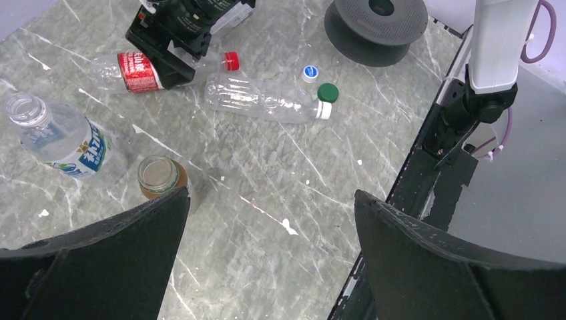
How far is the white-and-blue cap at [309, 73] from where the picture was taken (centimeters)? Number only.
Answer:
55.5
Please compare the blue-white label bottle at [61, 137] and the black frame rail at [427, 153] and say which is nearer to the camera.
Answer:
blue-white label bottle
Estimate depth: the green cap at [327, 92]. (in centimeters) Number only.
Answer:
55.2
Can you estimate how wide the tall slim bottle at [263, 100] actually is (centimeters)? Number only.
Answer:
6.6
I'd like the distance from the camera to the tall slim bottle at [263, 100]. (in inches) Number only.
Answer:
20.0
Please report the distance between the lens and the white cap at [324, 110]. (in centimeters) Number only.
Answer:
50.3
